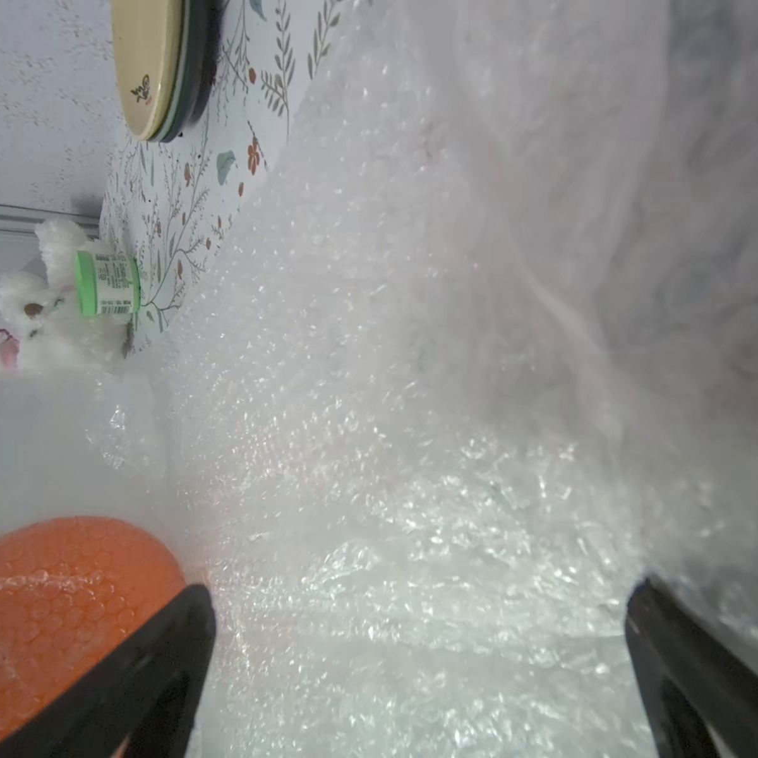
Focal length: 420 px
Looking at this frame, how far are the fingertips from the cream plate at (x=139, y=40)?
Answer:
Roughly 40 centimeters.
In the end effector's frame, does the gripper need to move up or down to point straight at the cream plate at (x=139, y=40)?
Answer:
Up.
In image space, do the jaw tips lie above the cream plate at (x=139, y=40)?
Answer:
No.
